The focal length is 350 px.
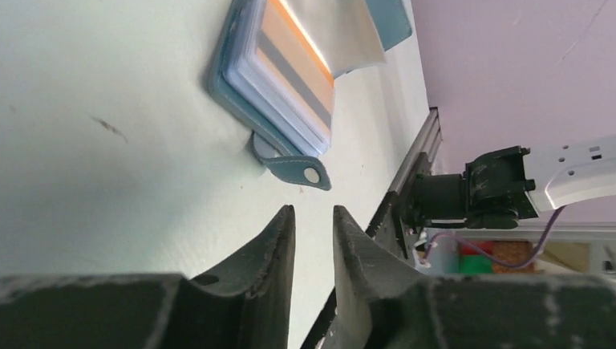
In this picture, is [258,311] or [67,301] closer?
[67,301]

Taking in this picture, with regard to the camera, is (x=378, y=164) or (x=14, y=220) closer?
(x=14, y=220)

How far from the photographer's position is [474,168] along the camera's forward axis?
1.424 ft

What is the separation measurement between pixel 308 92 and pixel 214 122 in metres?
0.072

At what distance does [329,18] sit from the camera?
0.721 ft

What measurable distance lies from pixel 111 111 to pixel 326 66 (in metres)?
0.159

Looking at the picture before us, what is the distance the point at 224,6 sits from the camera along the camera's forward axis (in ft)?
0.606

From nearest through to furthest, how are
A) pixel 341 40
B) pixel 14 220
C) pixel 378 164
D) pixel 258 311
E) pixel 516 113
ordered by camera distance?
pixel 258 311 < pixel 14 220 < pixel 341 40 < pixel 378 164 < pixel 516 113

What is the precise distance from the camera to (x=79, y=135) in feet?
0.389

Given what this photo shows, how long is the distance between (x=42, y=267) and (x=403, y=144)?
43.8cm

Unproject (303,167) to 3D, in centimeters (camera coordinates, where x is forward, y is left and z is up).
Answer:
(18.1, 0.2, 0.4)

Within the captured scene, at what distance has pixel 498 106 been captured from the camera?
675 mm

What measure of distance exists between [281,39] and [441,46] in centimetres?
57.7

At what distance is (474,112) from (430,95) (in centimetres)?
9.6

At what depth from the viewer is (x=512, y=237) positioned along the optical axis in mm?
731

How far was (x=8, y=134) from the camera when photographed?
0.334 feet

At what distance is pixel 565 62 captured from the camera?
0.596 metres

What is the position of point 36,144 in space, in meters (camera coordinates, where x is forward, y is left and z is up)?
(0.108, 0.084, 0.009)

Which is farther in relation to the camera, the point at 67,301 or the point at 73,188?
the point at 73,188

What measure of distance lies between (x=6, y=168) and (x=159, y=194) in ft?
0.167

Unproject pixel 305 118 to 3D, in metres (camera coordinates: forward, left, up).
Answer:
(0.213, 0.001, 0.035)

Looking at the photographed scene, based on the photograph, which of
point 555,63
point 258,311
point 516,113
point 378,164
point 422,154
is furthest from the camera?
point 516,113

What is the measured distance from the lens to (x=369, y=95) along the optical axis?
37.3 cm
